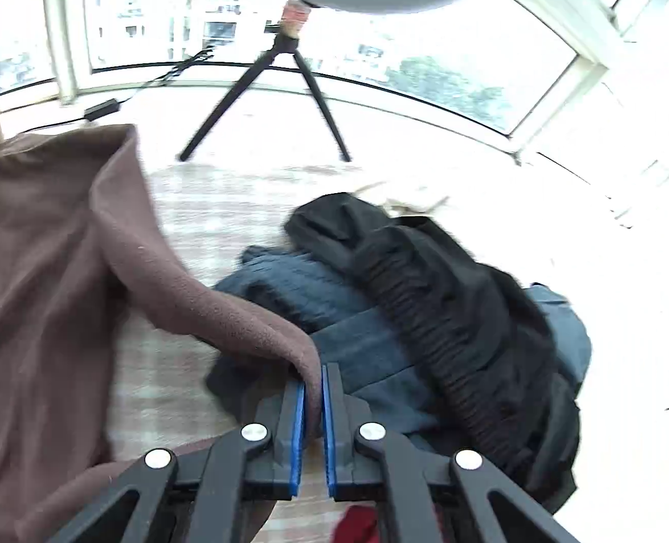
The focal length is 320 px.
sensor-to-surface at (x=211, y=246) distance: 277 mm
nearer the camera, the surface at (x=511, y=238) or the surface at (x=476, y=100): the surface at (x=511, y=238)
farther from viewpoint the surface at (x=516, y=173) vs the surface at (x=224, y=60): the surface at (x=516, y=173)
estimated 3D distance, the surface at (x=224, y=60) to the surface at (x=69, y=113): 251 mm
depth at the surface at (x=381, y=182): 381 mm
distance from the surface at (x=381, y=182) to the surface at (x=511, y=238): 213 mm
camera-to-surface at (x=69, y=113) distance: 296 mm
